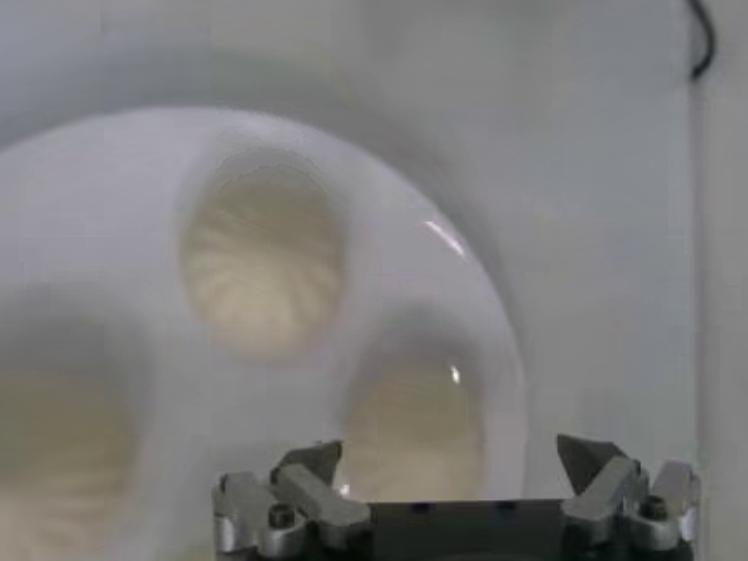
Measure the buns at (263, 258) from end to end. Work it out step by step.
Physical span ≈ 9.8 cm
Endpoints: (263, 167), (263, 357)
Span in pixels = 357 - 167 = 190 px
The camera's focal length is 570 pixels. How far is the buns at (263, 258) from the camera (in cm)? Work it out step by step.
Depth = focal length * physical span / span in pixels = 570 * 9.8 / 190 = 29.4 cm
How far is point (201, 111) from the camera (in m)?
0.275
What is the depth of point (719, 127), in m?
0.442
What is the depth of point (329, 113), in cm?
32.5
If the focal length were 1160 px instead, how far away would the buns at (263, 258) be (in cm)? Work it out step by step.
Depth = focal length * physical span / span in pixels = 1160 * 9.8 / 190 = 59.8 cm
